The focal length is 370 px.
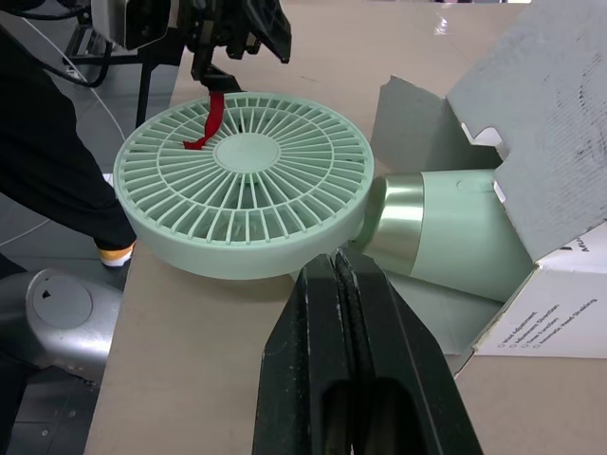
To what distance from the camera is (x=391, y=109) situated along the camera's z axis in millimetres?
297

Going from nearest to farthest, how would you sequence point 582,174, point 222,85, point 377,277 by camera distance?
point 377,277 < point 582,174 < point 222,85

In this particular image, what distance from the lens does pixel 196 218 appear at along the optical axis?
0.595 feet

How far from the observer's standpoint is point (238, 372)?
0.200 metres

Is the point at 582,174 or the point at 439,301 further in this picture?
the point at 439,301

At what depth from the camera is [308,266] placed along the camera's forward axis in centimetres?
8.0

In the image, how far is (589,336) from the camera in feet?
0.635

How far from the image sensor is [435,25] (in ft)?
1.912

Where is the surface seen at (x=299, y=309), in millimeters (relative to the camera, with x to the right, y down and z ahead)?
(-1, 15, 70)

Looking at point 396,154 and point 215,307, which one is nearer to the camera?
point 215,307

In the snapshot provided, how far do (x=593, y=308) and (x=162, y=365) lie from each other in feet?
0.709

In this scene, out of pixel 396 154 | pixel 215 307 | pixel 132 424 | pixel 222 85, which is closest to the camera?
pixel 132 424

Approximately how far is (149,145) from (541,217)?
20.5 cm

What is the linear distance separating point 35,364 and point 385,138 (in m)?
0.363

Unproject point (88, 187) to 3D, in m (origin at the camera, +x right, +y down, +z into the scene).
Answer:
(-0.551, -0.108, 0.937)

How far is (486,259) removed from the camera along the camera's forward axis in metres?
0.198

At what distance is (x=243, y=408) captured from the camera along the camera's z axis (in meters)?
0.188

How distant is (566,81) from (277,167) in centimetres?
14.5

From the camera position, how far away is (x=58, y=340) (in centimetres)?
32.3

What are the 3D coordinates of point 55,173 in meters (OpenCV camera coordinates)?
(-0.585, -0.131, 0.862)

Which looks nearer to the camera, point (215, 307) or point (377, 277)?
point (377, 277)

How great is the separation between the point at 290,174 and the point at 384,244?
0.066 metres

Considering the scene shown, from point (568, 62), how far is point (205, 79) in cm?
22.1
